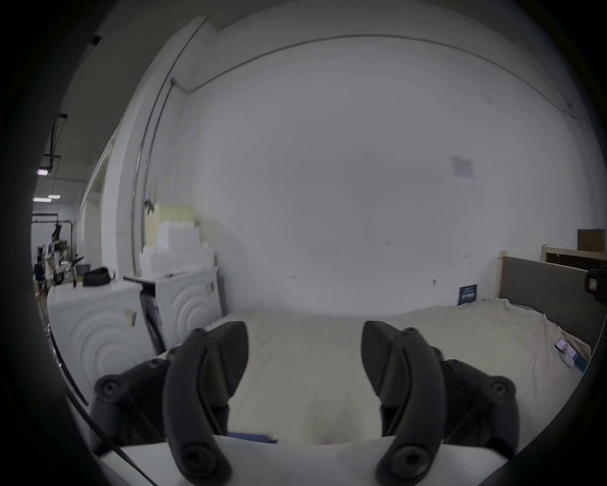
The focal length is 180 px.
I'm wondering how far the spot at 335,333 is from the spot at 177,212.
Options: 137.2 cm | 245.3 cm
137.2 cm

What distance is the spot at 457,257 from the camera at?
Options: 93.0 cm | 171.4 cm | 315.8 cm
93.0 cm

Is the spot at 335,333 nearer to the point the photo was taken from than the spot at 347,248?
Options: No | Yes
Yes

How far does the camera sit from the spot at 177,212?
Options: 183.1 cm | 294.6 cm | 113.8 cm
113.8 cm

Estimate the true distance between the spot at 457,257 and the spot at 171,176.
Options: 525.2 cm | 280.8 cm
280.8 cm

Give the depth of the spot at 171,176 relative to the camera.
Options: 161.0 cm | 110.3 cm
161.0 cm

